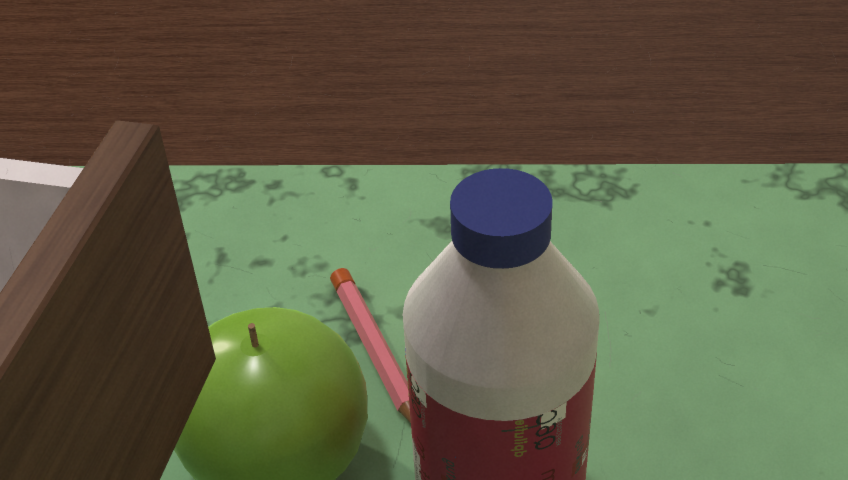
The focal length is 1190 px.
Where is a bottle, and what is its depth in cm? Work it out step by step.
Pixel: (500, 342)
Opposite edges: (403, 324), (598, 324)
Size in pixels = 598 − 403 = 195 px
Physical size ≈ 6.1 cm
Depth = focal length × physical size ÷ size in pixels = 1190 × 6.1 ÷ 195 = 37.2 cm
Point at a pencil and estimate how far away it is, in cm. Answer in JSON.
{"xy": [372, 340], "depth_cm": 50.9}
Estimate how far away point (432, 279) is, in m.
0.37
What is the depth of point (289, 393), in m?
0.42
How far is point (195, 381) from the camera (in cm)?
35.1
